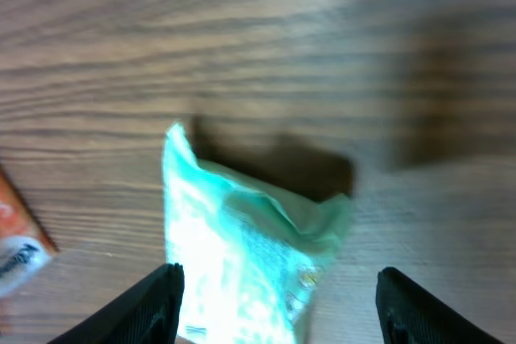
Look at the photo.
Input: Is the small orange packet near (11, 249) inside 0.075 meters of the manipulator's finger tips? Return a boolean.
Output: false
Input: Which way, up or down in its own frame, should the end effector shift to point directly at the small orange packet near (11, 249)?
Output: down
